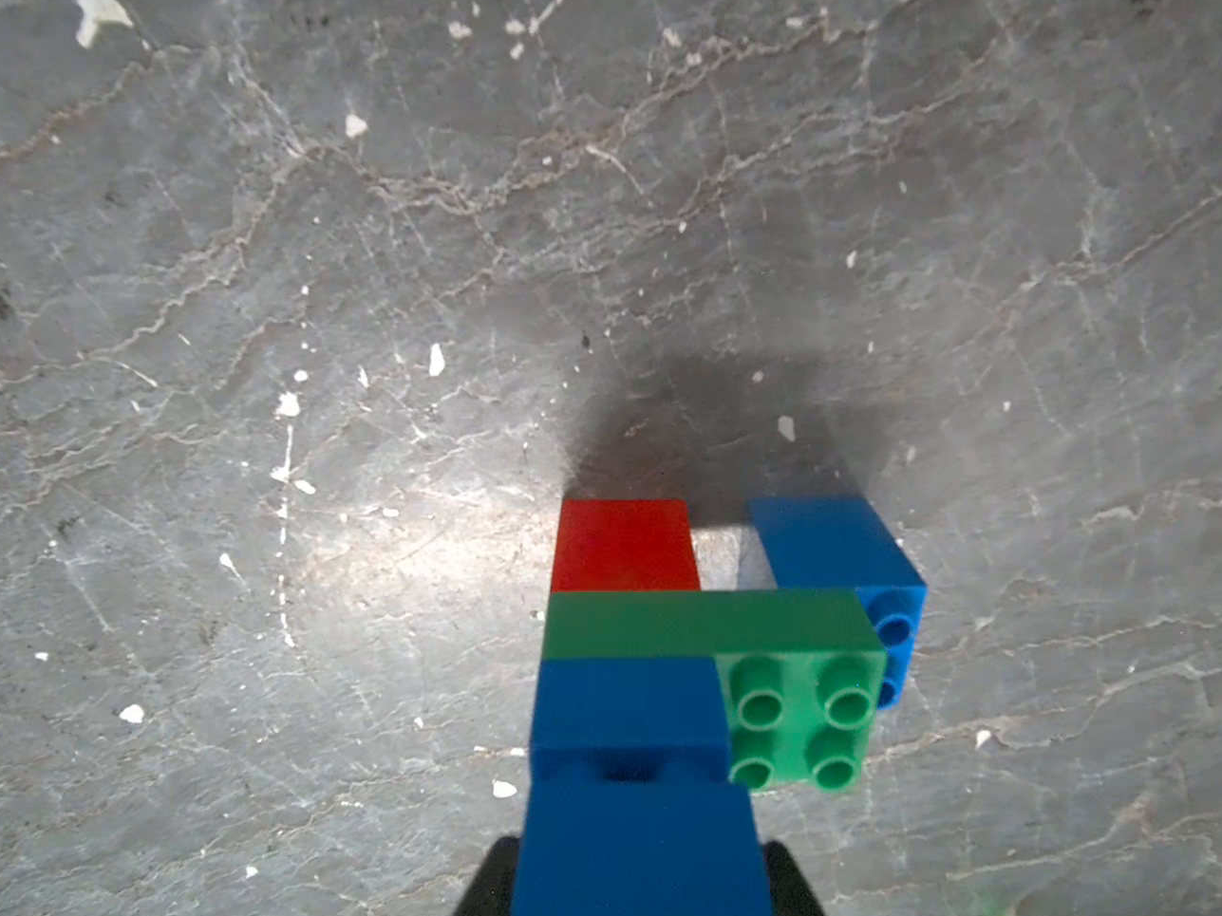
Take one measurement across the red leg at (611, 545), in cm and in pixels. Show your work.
Real size ≈ 3.1 cm
Edge pixels: (556, 546), (693, 544)
Size in the image = sqrt((693 - 556)^2 + (546 - 544)^2) = 137 px
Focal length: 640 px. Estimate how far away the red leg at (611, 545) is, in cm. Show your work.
Distance = focal length * real size / size in the image = 640 * 3.1 / 137 = 14.5 cm
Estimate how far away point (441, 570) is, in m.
0.17
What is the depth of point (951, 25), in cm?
12.3
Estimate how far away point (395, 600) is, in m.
0.18
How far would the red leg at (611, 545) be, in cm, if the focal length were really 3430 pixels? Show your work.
Distance = focal length * real size / size in the image = 3430 * 3.1 / 137 = 77.6 cm
